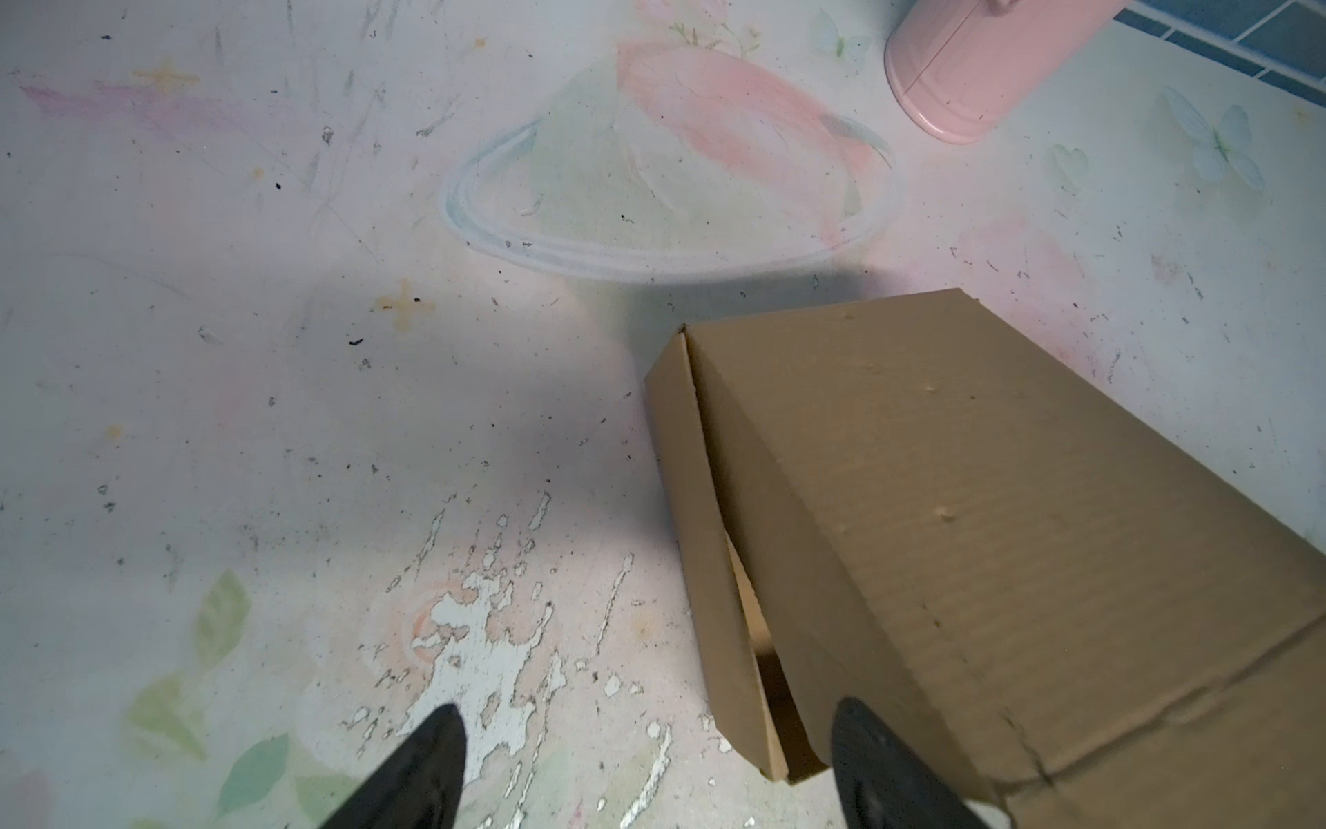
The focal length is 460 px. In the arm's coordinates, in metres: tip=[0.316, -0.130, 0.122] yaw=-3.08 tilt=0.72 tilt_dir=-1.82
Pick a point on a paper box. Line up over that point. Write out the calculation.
Paper box: pixel (968, 502)
Where the gripper would land: (569, 637)
Offset right in the image ≈ 0.121 m
Offset up in the image ≈ 0.048 m
Image right, in the arm's axes = (cos(yaw), sin(yaw)) = (cos(-3.08), sin(-3.08)) = (-0.998, -0.062)
Image up, in the arm's axes = (-sin(yaw), cos(yaw)) = (0.062, -0.998)
Move = offset right × image right + offset up × image up = 0.121 × (-0.998, -0.062) + 0.048 × (0.062, -0.998) = (-0.118, -0.055) m
New position = tip + move = (0.316, -0.130) + (-0.118, -0.055) = (0.198, -0.185) m
Distance to move = √((-0.118)² + (-0.055)²) = 0.130 m
Lined up to begin with (within 0.02 m)? 0.130 ≥ 0.02, so no
